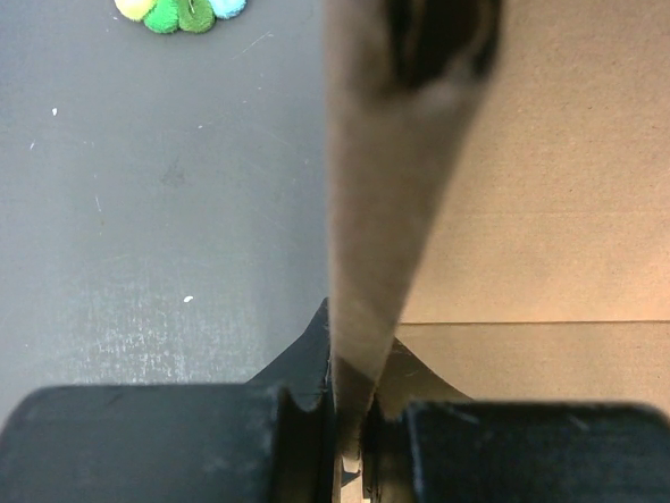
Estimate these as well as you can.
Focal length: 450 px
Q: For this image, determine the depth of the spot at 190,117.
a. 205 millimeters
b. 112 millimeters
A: a.
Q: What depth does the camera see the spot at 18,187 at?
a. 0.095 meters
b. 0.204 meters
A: b.
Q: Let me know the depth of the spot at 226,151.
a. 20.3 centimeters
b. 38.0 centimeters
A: a.
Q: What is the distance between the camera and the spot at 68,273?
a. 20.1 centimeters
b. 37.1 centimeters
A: a.
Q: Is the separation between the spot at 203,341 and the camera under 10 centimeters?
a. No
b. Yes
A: a.
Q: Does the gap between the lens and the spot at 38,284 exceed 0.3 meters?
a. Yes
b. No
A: b.
